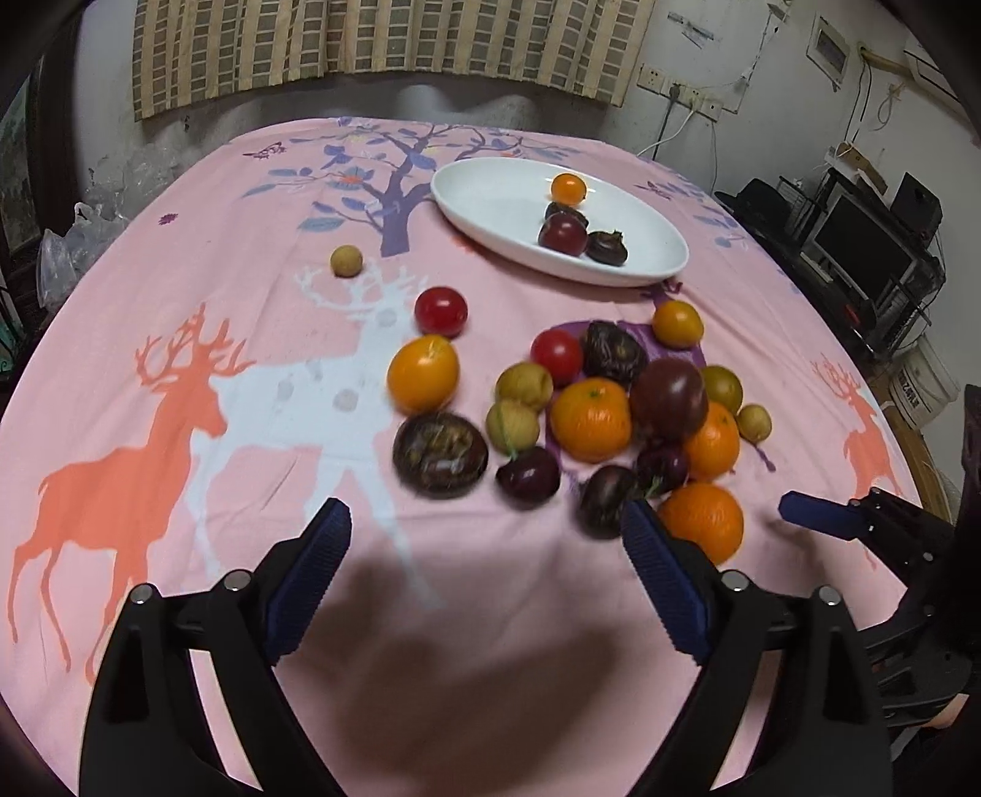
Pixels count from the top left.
For someone facing the lens head-on, which arm, left or right, would have to reach across their body to touch the small orange fruit at (x=699, y=513)?
Answer:
right
On a mirror-reversed display of this view, which side of the small orange fruit at (x=699, y=513) would the dark brown fruit at (x=437, y=452) show up on, left or right?
Answer:
right
Moving the dark red fruit at (x=441, y=308) and the small orange fruit at (x=699, y=513) only sideways so that one eclipses the other as seen from the camera, which does the eclipsing, the dark red fruit at (x=441, y=308) or the small orange fruit at (x=699, y=513)?
Answer:
the small orange fruit
